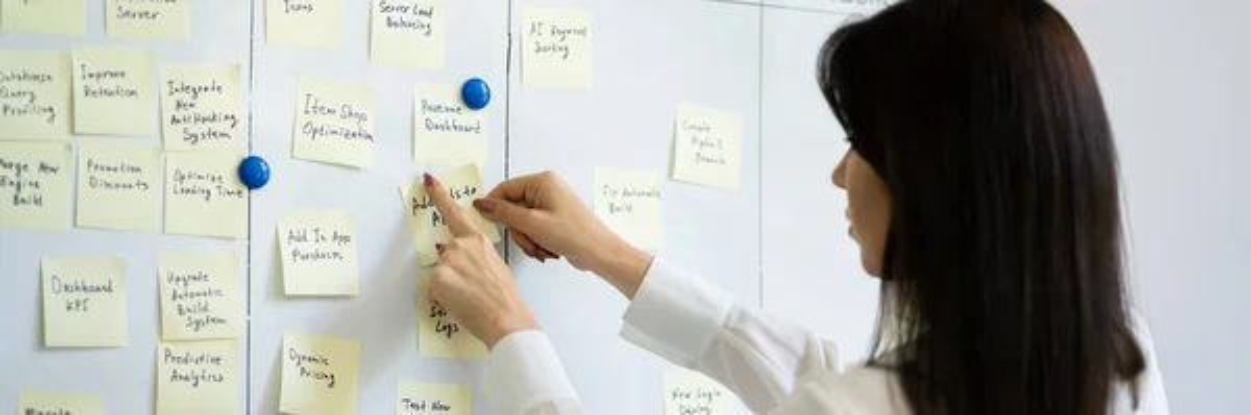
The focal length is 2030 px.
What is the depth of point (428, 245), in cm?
171.7
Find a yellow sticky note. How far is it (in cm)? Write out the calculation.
Location: (434, 220)
Endpoints: (413, 238), (480, 180)
Size in the image = sqrt((480 - 413)^2 + (238 - 180)^2) = 89 px
Physical size ≈ 7.5 cm
Distance from the camera = focal length * physical size / size in the image = 2030 * 7.5 / 89 = 171.1 cm
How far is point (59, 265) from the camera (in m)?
1.60
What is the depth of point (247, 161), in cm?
164.2
